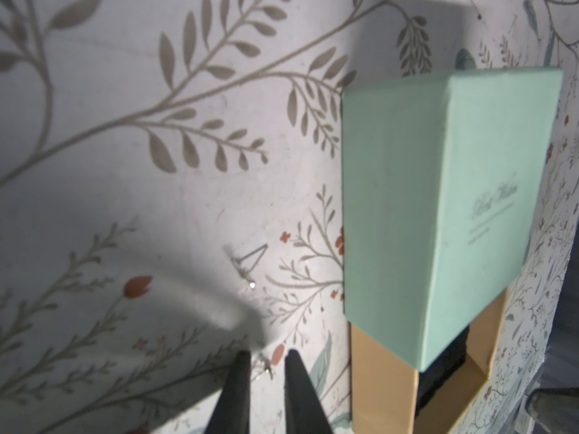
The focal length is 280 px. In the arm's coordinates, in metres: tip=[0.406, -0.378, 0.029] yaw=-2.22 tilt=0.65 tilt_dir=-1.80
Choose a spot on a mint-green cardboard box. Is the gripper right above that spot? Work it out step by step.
Mint-green cardboard box: at (447, 135)
Spot straight below the gripper: (257, 356)
Gap right in the picture ≈ 0.035 m
Gap up in the picture ≈ 0.072 m
Picture right, in the arm's axes = (cos(yaw), sin(yaw)) = (cos(-2.22), sin(-2.22)) = (-0.605, -0.797)
Picture up, in the arm's axes = (-sin(yaw), cos(yaw)) = (0.797, -0.605)
Move = gap right × picture right + gap up × picture up = 0.035 × (-0.605, -0.797) + 0.072 × (0.797, -0.605) = (0.036, -0.071) m
Goal = tip + move = (0.406, -0.378) + (0.036, -0.071) = (0.442, -0.449) m
Length of the move = √(0.036² + (-0.071)²) = 0.080 m
Lined up (within 0.02 m)? 0.080 ≥ 0.02, so no
